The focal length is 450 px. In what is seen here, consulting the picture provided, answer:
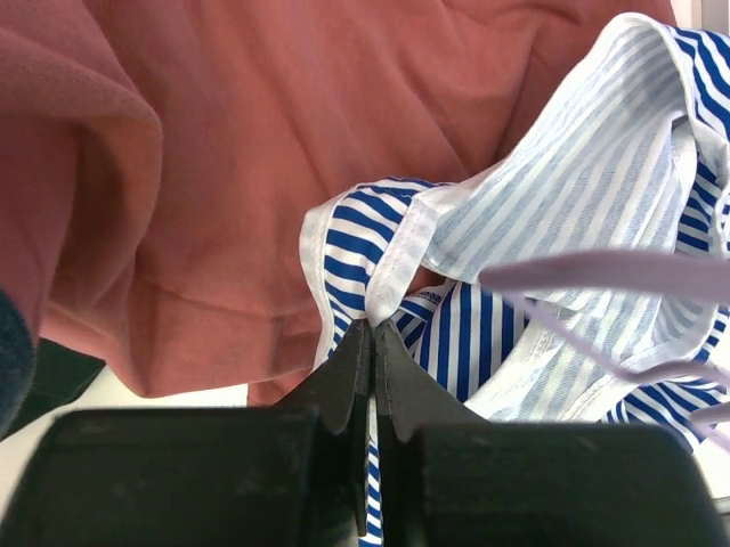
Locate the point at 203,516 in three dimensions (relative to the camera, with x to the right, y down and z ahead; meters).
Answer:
(-0.011, 0.016, 0.030)

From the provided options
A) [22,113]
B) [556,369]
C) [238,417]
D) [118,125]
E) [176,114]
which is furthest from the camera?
[556,369]

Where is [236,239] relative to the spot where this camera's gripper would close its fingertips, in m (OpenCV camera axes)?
(-0.058, -0.034, 0.040)

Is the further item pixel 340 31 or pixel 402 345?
pixel 340 31

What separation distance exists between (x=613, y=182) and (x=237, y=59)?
0.553ft

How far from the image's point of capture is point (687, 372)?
0.21m

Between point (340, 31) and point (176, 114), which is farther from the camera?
point (340, 31)

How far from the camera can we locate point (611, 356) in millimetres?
195

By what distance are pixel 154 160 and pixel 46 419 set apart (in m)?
0.26

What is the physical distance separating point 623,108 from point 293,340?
0.19m

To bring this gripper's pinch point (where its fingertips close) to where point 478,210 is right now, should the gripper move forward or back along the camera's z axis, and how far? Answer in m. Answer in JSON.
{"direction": "forward", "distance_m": 0.033}

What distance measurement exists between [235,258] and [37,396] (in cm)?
16.4

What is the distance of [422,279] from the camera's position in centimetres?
23.0

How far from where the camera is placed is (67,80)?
88mm

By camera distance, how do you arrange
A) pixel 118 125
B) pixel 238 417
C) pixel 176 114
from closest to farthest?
pixel 238 417
pixel 118 125
pixel 176 114

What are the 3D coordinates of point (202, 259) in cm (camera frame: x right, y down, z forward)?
(-6.8, -0.6, 17.9)

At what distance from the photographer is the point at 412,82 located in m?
0.22

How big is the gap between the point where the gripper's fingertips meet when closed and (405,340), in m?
0.08

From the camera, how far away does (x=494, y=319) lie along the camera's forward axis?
20.0 centimetres

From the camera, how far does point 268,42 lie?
0.18m

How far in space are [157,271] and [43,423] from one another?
7.92 inches

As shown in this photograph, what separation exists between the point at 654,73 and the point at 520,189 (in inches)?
3.60

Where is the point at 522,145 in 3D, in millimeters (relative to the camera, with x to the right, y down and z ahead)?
(62, -53, 181)

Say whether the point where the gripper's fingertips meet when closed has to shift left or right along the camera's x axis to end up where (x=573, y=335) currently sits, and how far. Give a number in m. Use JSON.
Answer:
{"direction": "right", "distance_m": 0.086}

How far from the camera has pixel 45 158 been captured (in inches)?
3.72

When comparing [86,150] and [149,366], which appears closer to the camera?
[86,150]

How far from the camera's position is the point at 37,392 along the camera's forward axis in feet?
0.81
